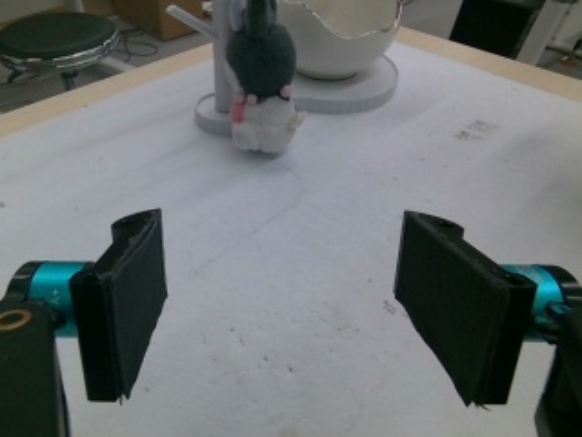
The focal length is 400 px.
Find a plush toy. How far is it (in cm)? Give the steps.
Position in the image: (266, 117)
Opposite edges: (229, 78), (293, 73)
Size in the image = √((293 − 229)² + (78 − 73)²) = 64 px
Real size ≈ 4.9 cm
Depth = focal length × real size / size in the image = 400 × 4.9 / 64 = 30.6 cm
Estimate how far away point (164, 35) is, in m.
2.17
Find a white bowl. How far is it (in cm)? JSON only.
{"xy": [361, 40], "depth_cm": 36.8}
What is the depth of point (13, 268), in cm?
25.3
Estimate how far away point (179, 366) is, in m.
0.21
